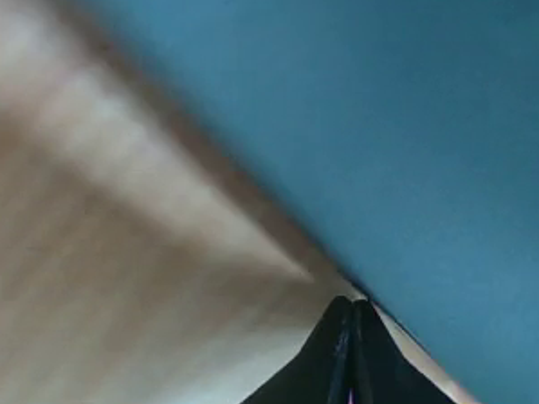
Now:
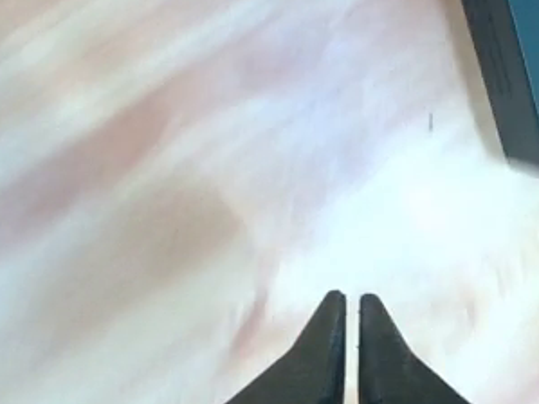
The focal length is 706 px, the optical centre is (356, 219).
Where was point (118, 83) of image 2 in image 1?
out of view
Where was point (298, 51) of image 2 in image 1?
out of view
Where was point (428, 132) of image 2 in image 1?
out of view
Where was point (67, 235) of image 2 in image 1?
out of view
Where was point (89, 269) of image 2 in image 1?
out of view
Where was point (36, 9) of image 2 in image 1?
out of view
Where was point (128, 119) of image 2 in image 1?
out of view
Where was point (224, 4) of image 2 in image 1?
out of view
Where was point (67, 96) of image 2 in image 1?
out of view
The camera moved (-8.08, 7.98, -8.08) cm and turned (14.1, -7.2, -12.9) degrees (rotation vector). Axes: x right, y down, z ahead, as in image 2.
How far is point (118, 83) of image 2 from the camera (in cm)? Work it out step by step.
Match in image 1: out of view, so can't triangulate
Estimated depth ~ 17.0 cm
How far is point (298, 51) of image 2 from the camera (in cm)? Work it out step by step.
Match in image 1: out of view, so can't triangulate
Estimated depth ~ 18.2 cm
